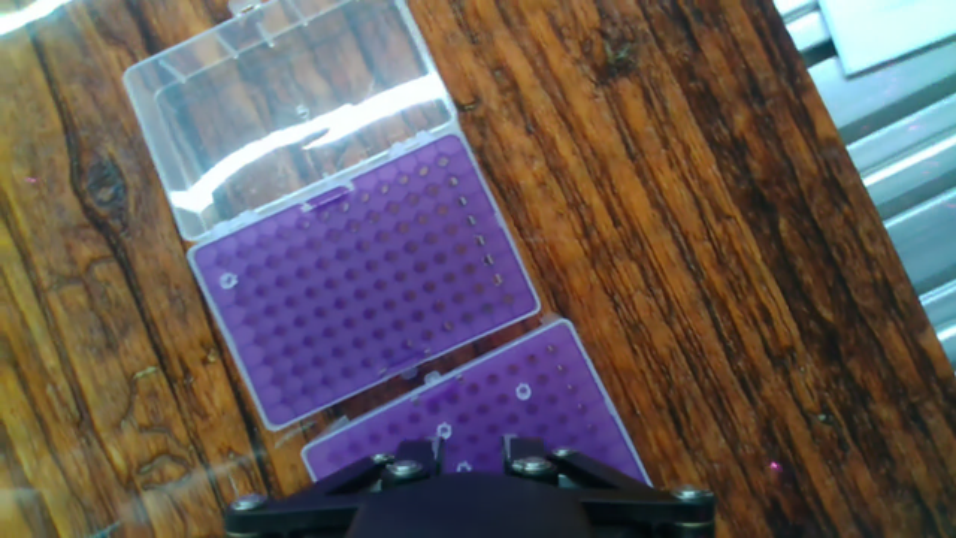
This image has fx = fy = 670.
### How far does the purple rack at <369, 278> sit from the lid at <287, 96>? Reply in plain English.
Straight-line distance, the lid at <287, 96> to the purple rack at <369, 278>: 106 mm.

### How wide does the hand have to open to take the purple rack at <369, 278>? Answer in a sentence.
In reality, the purple rack at <369, 278> is 78 mm wide.

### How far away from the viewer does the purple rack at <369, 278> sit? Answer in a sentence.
The estimated depth of the purple rack at <369, 278> from the camera is 274 mm.

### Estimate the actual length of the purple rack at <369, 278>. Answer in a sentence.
The overall length of the purple rack at <369, 278> works out to 120 mm.

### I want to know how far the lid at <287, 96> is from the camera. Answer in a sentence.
The z-distance from the camera to the lid at <287, 96> is 319 mm.

